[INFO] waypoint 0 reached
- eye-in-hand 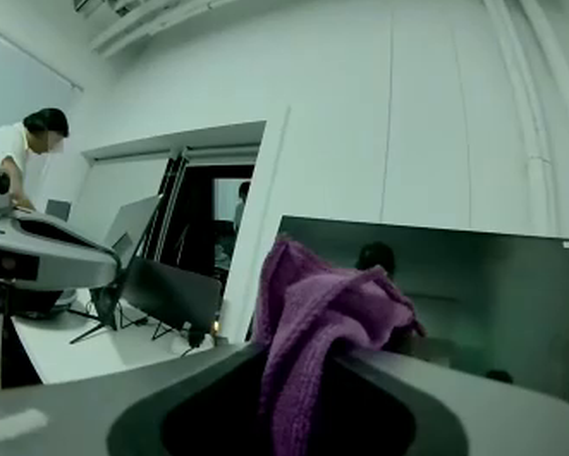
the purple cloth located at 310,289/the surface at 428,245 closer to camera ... purple cloth located at 310,289
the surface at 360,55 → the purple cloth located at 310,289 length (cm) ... 140.3
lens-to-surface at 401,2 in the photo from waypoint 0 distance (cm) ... 110.3
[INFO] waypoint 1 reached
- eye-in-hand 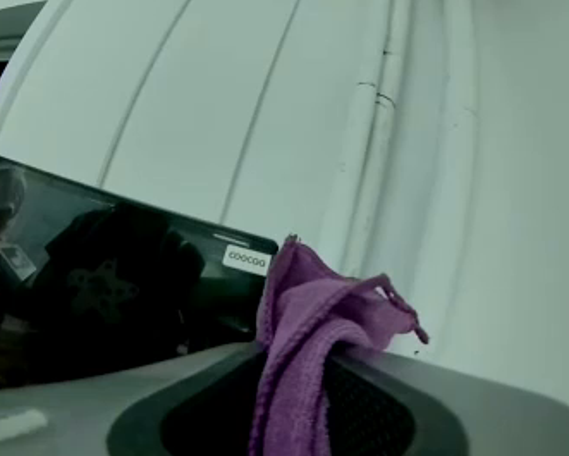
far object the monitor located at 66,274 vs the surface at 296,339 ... monitor located at 66,274
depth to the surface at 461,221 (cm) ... 47.2
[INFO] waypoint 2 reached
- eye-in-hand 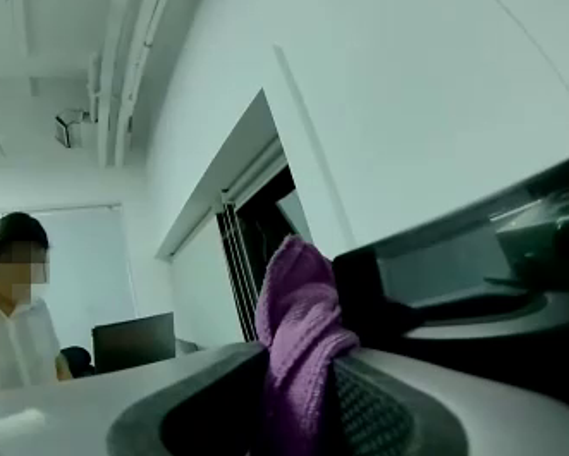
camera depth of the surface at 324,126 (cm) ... 59.9
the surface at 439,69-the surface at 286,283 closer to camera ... surface at 286,283
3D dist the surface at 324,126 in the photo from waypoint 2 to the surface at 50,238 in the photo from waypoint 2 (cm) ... 274.0
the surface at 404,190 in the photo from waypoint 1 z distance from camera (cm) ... 53.5
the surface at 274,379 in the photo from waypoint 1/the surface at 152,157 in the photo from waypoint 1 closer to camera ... surface at 274,379 in the photo from waypoint 1
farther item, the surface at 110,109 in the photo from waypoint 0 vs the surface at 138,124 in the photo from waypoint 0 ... surface at 110,109 in the photo from waypoint 0
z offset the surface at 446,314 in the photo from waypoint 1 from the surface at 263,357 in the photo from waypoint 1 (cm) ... 35.1
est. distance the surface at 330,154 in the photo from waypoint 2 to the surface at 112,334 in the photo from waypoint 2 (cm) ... 55.5
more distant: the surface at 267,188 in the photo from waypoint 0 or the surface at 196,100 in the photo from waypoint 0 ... surface at 196,100 in the photo from waypoint 0
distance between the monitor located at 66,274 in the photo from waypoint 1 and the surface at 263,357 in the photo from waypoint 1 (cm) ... 11.9
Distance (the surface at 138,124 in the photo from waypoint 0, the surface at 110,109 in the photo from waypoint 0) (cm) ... 79.2
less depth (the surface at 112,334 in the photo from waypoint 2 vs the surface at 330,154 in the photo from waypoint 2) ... surface at 112,334 in the photo from waypoint 2
